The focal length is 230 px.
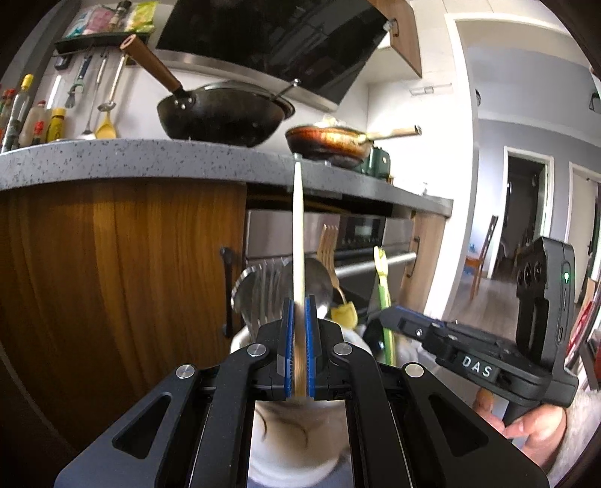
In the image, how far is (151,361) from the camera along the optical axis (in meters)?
0.28

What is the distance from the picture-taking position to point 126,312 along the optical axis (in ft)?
0.79

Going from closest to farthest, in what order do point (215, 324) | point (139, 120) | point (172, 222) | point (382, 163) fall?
point (172, 222), point (215, 324), point (139, 120), point (382, 163)

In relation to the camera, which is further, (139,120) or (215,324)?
(139,120)

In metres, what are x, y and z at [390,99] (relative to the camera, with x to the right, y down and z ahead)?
(0.550, -0.908, 1.122)

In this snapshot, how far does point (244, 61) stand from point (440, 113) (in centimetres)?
99.1

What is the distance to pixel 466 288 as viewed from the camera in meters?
2.17

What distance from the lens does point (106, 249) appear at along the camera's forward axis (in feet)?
0.69

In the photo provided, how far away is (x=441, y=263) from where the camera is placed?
3.371 ft

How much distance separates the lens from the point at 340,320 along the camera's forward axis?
0.653 ft

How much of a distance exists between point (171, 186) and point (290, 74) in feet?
2.80

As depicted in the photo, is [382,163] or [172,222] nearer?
[172,222]

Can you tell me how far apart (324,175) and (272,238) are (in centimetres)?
13.6

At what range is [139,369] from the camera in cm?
26.2

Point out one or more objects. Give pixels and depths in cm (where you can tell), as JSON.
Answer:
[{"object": "white ceramic holder", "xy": [244, 339]}, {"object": "pale thin stick", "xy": [298, 232]}, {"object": "bench", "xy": [124, 161], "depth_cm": 18.3}]

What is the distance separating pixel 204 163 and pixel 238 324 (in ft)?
0.85

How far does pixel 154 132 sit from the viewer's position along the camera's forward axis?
2.022 ft

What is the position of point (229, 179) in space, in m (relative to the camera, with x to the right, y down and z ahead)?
(-0.090, -0.087, 0.277)
